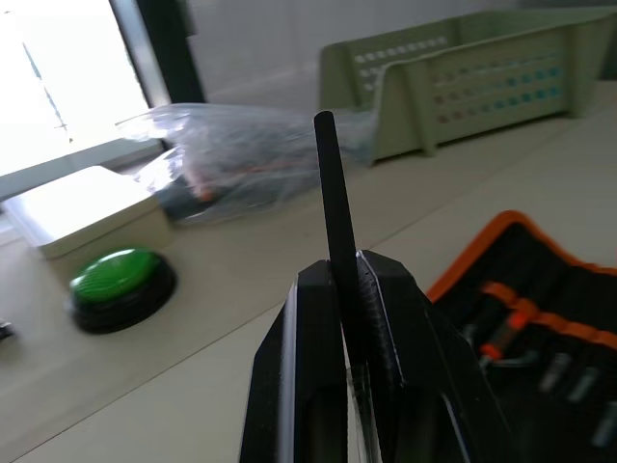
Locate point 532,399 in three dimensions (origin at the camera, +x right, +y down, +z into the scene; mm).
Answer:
(104, 79, 174)

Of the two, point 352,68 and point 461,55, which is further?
point 352,68

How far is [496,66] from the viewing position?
0.41 metres

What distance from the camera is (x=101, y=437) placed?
0.20 m

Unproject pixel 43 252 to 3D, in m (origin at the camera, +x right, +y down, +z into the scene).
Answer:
(-0.212, 0.017, 0.299)

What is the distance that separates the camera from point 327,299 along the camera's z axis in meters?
0.07

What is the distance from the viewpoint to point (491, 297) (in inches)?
9.00

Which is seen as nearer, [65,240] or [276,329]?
[276,329]

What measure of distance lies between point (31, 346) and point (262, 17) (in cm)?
51.6

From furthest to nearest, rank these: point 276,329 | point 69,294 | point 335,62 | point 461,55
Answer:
point 335,62
point 461,55
point 69,294
point 276,329

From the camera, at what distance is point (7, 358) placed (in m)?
0.27

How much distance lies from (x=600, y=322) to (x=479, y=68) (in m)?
0.31

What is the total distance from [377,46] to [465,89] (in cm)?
16.4

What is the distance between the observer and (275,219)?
374mm

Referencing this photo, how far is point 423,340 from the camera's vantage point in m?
0.06

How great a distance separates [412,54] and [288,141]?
286 mm

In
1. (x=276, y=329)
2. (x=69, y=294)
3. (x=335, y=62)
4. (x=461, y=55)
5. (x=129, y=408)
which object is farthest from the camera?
(x=335, y=62)

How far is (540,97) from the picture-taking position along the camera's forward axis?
444 mm

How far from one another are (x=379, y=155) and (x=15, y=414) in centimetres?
38.9

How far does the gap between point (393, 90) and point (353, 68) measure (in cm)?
13.6

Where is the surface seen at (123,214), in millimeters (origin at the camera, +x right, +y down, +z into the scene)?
(-163, -14, 332)

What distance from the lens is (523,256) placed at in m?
0.25

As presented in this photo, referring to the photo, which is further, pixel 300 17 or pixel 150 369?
pixel 300 17
